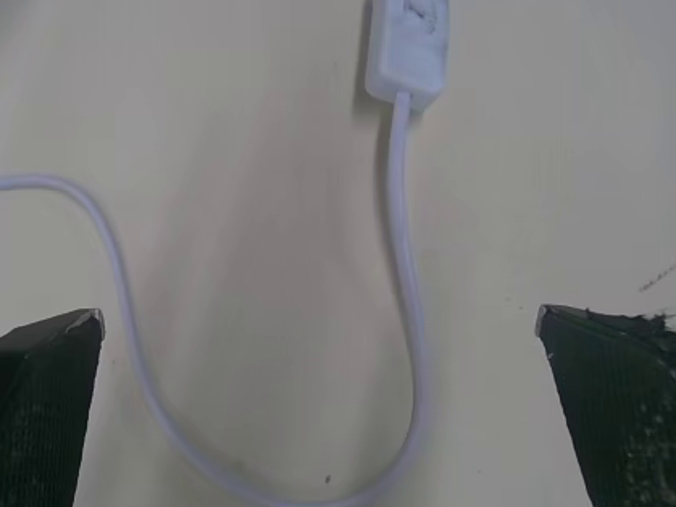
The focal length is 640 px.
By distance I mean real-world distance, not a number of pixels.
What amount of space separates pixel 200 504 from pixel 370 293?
8.6 centimetres

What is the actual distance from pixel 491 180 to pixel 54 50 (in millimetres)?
176

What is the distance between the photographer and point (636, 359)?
0.081m

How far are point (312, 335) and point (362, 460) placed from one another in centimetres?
4.2

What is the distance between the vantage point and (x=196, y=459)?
19.0 centimetres

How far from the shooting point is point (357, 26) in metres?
0.252

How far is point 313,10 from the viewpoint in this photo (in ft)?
0.834

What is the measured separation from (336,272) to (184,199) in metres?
0.060

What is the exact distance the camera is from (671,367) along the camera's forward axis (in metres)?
0.076

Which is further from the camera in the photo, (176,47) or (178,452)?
(176,47)

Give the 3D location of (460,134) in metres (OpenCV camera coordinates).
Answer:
(0.043, -0.043, 0.236)

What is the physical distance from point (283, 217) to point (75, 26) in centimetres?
12.1

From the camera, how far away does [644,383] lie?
0.079 meters

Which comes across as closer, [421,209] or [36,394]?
[36,394]

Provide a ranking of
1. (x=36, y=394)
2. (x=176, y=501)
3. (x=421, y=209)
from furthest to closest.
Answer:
1. (x=421, y=209)
2. (x=176, y=501)
3. (x=36, y=394)

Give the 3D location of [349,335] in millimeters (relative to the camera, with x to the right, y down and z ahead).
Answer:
(3, 27, 208)

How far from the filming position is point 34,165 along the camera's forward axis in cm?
22.5

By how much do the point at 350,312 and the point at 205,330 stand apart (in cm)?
4.8

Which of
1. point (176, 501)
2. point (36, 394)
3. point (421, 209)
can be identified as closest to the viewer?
point (36, 394)

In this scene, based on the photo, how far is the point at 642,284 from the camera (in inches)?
8.54

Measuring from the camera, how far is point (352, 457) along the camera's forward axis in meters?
0.194

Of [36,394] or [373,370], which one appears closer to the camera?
[36,394]

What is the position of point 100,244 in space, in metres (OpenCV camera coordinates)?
(-0.082, -0.003, 0.214)
